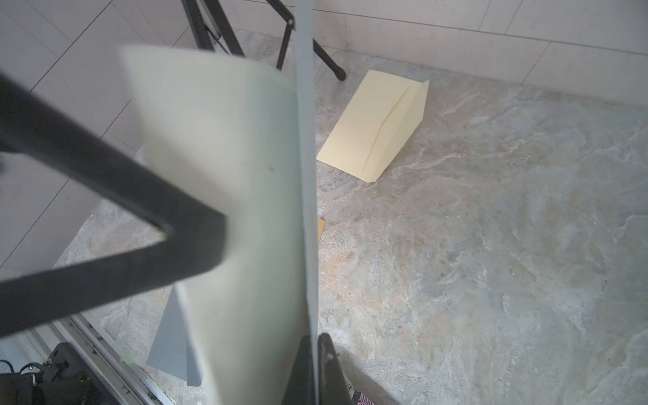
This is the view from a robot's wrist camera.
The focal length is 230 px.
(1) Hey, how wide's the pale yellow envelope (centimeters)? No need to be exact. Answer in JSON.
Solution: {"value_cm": 14}
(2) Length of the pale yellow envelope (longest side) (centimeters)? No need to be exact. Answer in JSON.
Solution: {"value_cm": 22}
